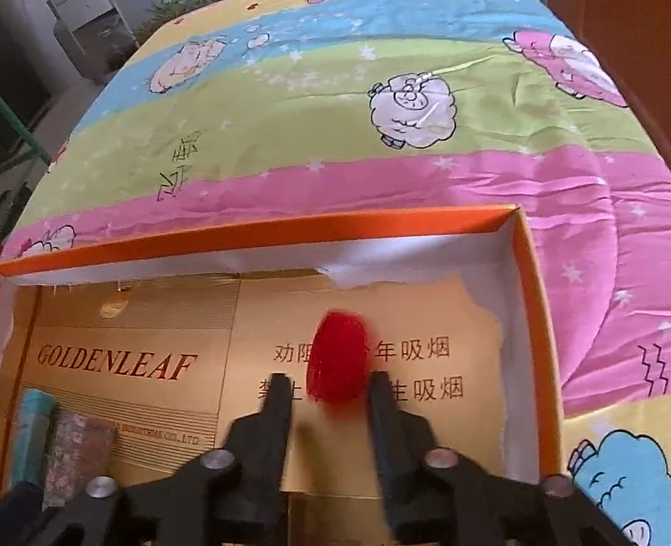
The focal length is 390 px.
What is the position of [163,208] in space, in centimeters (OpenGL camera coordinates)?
(-9.9, 3.7, -20.5)

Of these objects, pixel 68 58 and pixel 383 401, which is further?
pixel 68 58

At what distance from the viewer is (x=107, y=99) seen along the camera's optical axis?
344mm

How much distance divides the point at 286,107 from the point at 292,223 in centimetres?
12.8

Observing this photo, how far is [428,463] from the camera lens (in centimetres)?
7.4

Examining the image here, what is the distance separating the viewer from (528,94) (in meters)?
0.192

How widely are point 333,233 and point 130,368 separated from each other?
0.109 metres

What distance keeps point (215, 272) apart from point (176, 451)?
78 mm

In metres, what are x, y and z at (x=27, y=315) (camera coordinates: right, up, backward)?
(-0.195, -0.025, -0.188)

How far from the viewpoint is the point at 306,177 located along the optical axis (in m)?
0.191

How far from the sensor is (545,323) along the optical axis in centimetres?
9.7

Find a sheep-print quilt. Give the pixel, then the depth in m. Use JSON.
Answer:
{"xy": [401, 32], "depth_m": 0.257}

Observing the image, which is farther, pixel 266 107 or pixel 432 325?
pixel 266 107

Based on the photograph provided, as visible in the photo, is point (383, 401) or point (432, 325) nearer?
point (383, 401)

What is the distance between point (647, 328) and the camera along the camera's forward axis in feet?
0.379

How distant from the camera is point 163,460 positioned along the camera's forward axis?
129 millimetres

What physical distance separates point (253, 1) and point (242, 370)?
1.472 feet

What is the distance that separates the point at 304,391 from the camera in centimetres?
13.2
